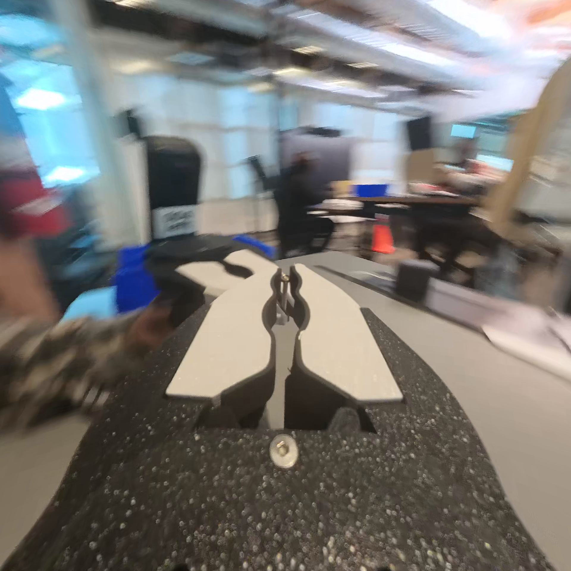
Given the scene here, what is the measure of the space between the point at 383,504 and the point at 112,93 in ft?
17.999

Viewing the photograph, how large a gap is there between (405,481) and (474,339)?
40.2cm

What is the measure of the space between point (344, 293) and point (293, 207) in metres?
2.478

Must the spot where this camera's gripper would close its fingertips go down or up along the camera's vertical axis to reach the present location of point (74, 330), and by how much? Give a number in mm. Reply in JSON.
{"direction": "down", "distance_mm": 58}

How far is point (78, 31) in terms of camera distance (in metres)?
2.735

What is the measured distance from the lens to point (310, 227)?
258.8 centimetres

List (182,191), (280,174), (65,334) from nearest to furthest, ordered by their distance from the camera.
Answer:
1. (182,191)
2. (65,334)
3. (280,174)

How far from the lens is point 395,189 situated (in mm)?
2057

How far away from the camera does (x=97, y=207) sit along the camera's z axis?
12.456 feet

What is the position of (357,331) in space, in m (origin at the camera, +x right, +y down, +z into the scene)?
(0.025, 0.016, 0.084)

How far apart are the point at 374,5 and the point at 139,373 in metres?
4.201

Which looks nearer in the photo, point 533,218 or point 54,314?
point 533,218

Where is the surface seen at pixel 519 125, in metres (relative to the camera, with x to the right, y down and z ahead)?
(0.313, -0.213, 0.320)

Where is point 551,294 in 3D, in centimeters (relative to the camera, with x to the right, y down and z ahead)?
(39.6, 1.4, 35.7)

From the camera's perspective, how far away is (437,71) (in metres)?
4.006

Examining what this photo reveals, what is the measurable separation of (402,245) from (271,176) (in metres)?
2.838

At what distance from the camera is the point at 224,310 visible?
9.3cm

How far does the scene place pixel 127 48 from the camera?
3.451 metres

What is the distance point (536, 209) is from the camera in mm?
307

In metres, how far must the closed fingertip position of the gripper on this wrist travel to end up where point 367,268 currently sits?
0.590

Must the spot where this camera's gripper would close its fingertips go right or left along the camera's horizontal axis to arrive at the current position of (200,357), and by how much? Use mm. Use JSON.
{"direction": "left", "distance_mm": 26}

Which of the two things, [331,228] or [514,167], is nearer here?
[514,167]

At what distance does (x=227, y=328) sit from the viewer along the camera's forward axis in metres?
0.084

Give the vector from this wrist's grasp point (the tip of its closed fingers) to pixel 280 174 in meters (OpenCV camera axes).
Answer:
(-0.046, -1.100, 2.254)

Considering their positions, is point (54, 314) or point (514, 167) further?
point (54, 314)

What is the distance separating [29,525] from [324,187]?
122.73 inches

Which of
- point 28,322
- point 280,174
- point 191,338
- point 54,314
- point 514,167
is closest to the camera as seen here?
point 191,338
